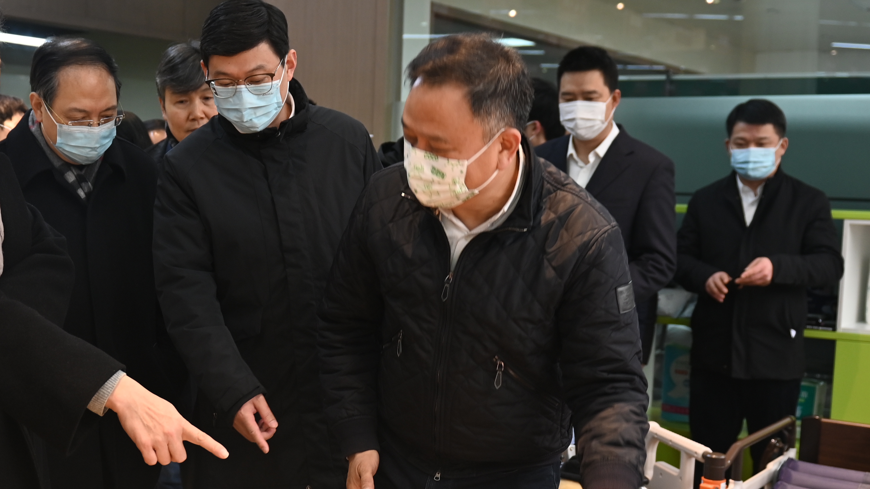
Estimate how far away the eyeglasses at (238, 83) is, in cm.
231.0
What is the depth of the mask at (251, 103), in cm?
240.0
